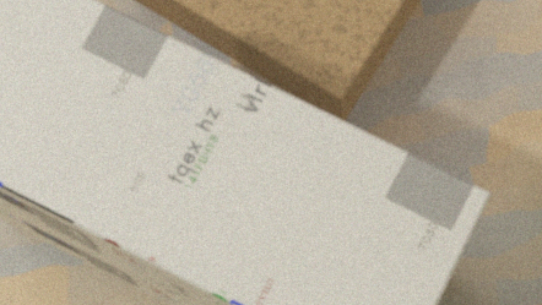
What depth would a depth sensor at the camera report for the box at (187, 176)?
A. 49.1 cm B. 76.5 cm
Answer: A
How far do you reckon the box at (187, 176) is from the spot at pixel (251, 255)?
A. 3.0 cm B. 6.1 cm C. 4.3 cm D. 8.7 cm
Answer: A
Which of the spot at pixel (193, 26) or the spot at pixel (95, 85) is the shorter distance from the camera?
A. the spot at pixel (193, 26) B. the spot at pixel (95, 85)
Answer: B
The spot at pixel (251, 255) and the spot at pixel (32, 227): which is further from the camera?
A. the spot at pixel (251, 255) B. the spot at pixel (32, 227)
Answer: B
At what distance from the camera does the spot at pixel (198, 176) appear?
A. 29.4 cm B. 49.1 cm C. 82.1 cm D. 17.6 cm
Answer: B
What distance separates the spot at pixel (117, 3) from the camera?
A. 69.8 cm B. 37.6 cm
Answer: A
